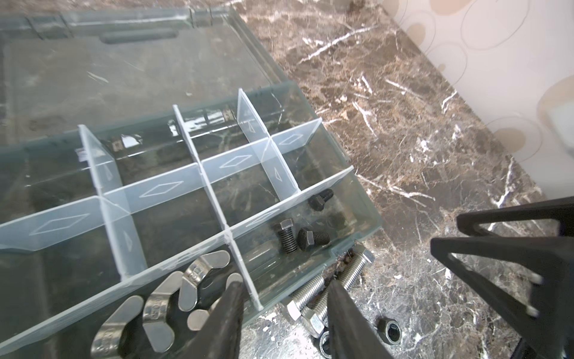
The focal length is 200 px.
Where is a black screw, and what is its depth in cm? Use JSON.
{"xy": [317, 199], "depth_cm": 23.7}
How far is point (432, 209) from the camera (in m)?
0.305
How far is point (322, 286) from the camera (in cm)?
21.2
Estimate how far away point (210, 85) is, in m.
0.287
